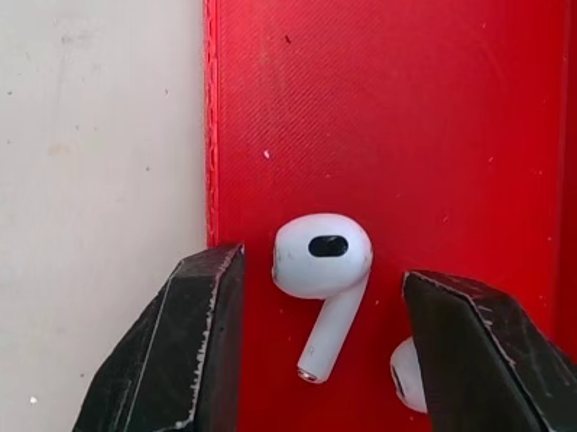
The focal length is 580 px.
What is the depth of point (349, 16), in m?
0.106
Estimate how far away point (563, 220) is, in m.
0.114
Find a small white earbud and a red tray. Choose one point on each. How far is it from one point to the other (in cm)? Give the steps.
Small white earbud: at (321, 249), depth ~ 9.8 cm
Red tray: at (469, 75), depth ~ 11.0 cm
Difference in the image plane ~ 4.4 cm
Depth difference = 11.0 - 9.8 = 1.2 cm
Total distance = sqrt(difference in the image plane**2 + depth difference**2) = sqrt(4.4**2 + 1.2**2) = 4.6 cm
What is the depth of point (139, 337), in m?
0.071
